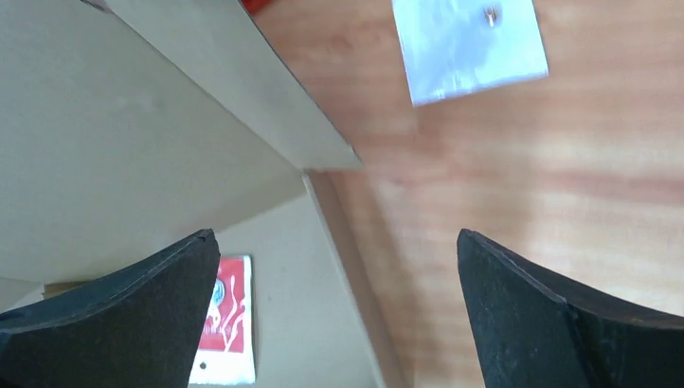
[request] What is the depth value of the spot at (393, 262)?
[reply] Approximately 31.7 centimetres
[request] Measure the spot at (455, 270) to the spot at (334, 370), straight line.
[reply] Approximately 13.0 centimetres
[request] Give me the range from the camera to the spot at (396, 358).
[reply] Approximately 30.9 centimetres
